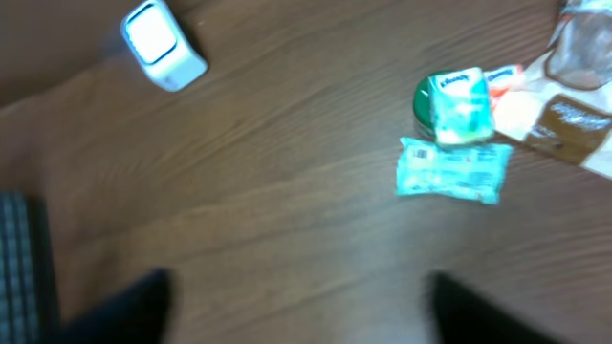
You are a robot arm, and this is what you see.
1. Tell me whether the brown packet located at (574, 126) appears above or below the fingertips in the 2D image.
above
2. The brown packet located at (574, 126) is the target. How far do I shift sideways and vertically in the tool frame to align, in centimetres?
right: 30 cm / down: 3 cm
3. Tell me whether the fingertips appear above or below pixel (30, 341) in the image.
above
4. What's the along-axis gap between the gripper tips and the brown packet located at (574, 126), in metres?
~0.26 m
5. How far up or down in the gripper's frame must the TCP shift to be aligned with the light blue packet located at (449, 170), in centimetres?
down: 9 cm
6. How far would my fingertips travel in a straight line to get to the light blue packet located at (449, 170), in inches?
~14 in
